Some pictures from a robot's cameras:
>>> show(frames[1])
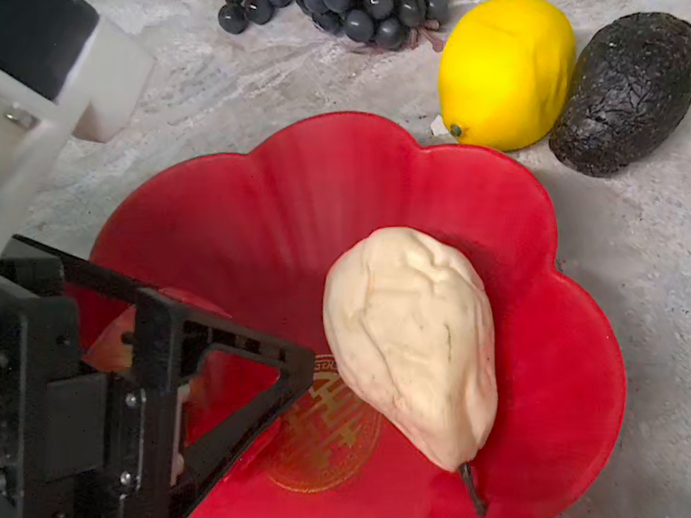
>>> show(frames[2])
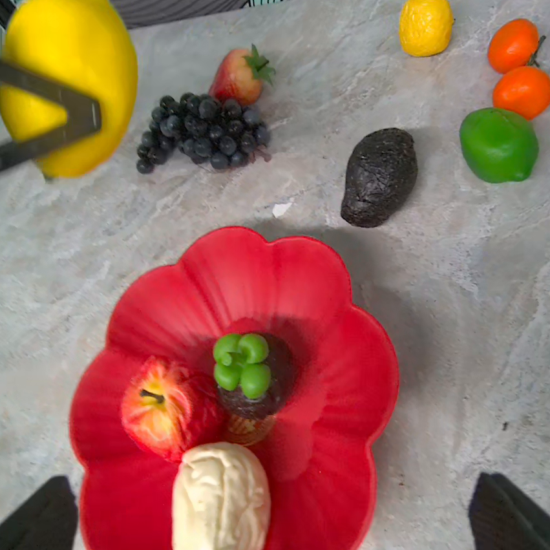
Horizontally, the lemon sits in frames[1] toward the right.
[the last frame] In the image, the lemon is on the right.
